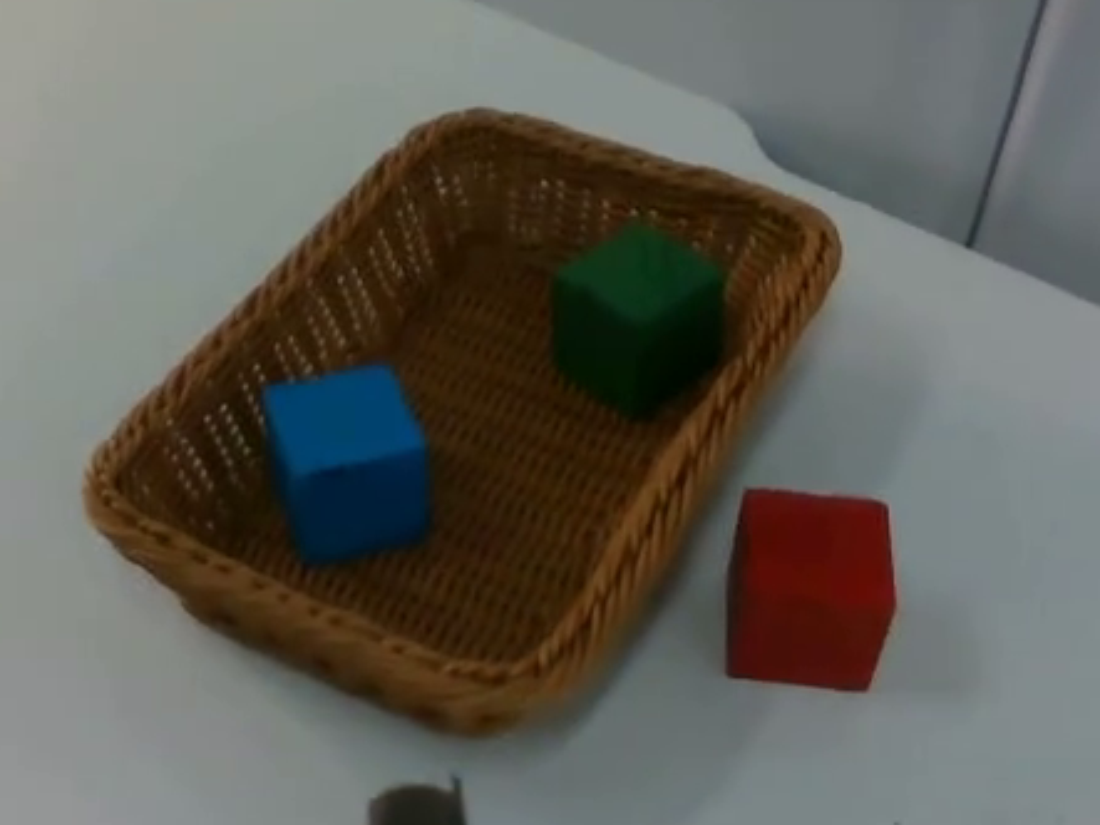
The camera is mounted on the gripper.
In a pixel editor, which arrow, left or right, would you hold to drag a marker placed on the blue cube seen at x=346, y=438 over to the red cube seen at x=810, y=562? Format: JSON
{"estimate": "right"}
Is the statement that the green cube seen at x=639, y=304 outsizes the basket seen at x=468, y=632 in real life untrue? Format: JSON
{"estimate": "yes"}
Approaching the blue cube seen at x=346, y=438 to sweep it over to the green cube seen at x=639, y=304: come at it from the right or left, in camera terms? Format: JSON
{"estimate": "left"}
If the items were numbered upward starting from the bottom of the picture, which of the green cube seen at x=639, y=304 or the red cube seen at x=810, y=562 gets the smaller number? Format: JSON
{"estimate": "the red cube"}
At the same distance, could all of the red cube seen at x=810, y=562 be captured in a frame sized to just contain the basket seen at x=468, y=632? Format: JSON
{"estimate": "yes"}
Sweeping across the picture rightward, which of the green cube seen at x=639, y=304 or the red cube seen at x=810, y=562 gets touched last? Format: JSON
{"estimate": "the red cube"}
